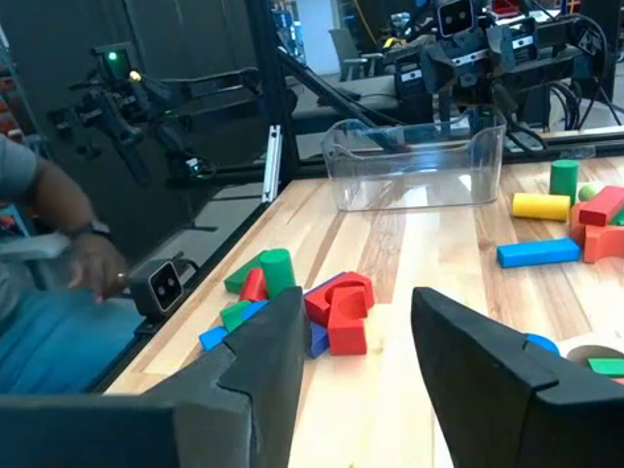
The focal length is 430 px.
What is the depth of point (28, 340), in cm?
58.6
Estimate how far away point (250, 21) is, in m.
0.716
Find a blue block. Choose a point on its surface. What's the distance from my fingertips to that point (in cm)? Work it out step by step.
Where the fingertips would meet: at (365, 307), depth ~ 10.9 cm
Blue block: at (544, 251), depth ~ 43.4 cm
Forward = object depth - fingertip depth = 43.4 - 10.9 = 32.5 cm
Right of the fingertips ~ 21.2 cm
Down from the fingertips ~ 0.0 cm
Distance = sqrt(forward**2 + right**2 + down**2) = sqrt(32.5**2 + 21.2**2 + 0.0**2) = 38.8 cm
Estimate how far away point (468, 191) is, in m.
0.586
